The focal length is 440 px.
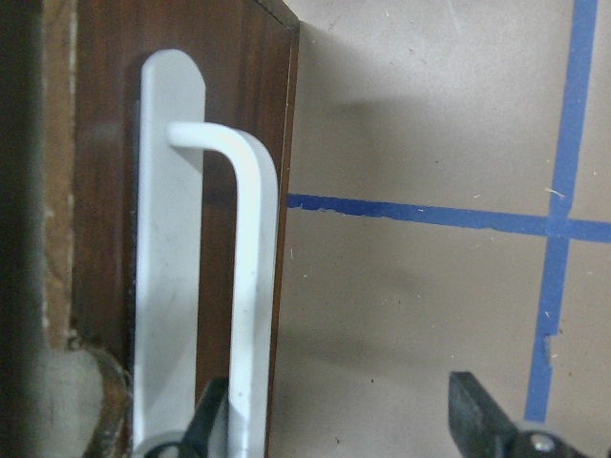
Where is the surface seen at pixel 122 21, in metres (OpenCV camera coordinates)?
(-0.049, -0.053, 0.114)

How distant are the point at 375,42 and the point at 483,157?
0.093 metres

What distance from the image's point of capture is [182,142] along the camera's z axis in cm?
12.6

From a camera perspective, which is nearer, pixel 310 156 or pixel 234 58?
pixel 234 58

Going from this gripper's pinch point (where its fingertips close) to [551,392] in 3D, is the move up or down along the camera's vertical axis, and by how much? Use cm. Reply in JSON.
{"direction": "down", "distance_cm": 2.5}

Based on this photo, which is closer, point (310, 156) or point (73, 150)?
point (73, 150)

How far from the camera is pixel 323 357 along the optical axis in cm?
28.8

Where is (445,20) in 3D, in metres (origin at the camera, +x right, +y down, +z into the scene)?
(0.073, -0.112, 0.239)

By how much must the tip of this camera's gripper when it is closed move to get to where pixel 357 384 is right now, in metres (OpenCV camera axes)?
(0.018, 0.039, 0.118)

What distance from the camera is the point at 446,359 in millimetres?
249

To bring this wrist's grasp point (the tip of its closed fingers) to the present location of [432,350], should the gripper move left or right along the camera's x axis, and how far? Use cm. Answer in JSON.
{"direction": "right", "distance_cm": 5.9}

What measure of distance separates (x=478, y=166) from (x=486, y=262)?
0.170 feet

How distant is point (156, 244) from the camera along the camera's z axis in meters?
0.126

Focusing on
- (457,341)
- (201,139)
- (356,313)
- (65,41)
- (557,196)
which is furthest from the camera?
(356,313)

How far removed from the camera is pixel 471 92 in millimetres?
235

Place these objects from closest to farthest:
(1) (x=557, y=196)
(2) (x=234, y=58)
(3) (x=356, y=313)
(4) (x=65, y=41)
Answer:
(4) (x=65, y=41), (2) (x=234, y=58), (1) (x=557, y=196), (3) (x=356, y=313)

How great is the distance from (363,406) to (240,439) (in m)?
0.165

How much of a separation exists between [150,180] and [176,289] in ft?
0.115

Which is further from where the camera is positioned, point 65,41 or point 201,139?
point 201,139

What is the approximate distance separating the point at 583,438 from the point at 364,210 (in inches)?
6.42

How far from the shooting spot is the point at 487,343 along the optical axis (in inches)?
9.38

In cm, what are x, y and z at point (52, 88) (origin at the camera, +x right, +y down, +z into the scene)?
(-6.0, -3.2, 10.2)

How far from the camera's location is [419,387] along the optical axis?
25.8 centimetres

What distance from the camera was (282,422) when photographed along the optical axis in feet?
1.006

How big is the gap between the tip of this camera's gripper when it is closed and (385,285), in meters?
0.113

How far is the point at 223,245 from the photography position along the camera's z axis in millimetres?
184

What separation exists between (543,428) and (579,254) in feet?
0.304
